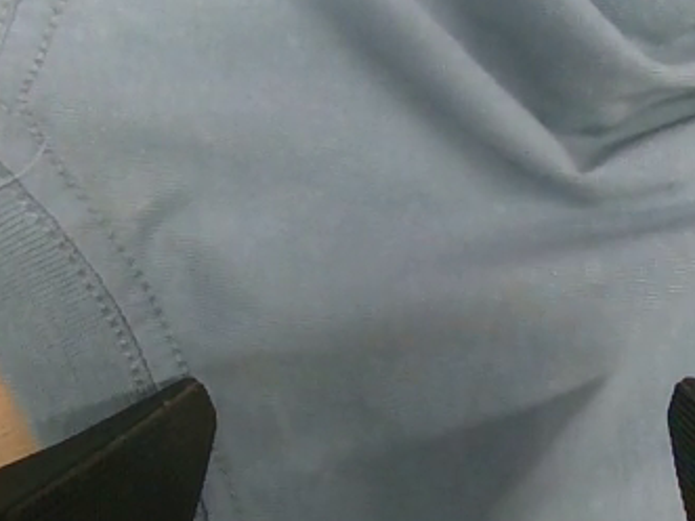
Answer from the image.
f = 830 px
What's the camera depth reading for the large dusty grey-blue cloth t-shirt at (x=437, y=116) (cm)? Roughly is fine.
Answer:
16
